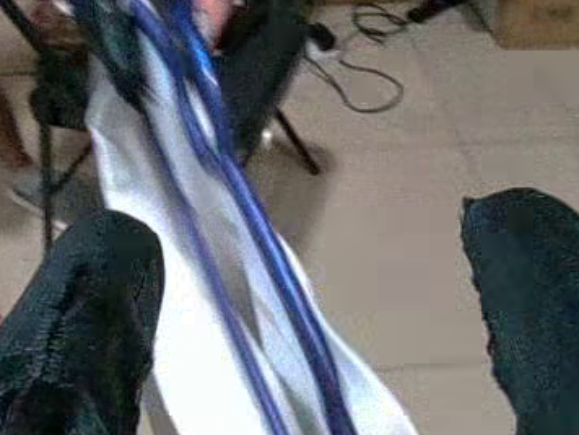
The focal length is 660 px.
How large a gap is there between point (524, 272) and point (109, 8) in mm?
192

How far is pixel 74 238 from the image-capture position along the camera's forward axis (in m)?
0.086

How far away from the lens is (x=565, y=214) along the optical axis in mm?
94

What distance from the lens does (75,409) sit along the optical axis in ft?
0.210

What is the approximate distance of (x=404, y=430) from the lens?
0.183m

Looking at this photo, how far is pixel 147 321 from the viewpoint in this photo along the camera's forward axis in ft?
0.278

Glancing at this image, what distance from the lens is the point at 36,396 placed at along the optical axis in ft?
0.204

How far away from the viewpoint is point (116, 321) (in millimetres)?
75

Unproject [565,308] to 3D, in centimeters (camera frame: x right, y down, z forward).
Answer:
(3.0, 1.0, 7.2)

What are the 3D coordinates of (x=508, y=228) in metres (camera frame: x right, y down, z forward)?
(0.030, 0.001, 0.091)

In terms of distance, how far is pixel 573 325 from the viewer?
0.070 metres

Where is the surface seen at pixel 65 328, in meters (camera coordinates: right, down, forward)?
(-0.023, 0.012, 0.069)

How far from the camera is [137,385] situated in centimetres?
7.8
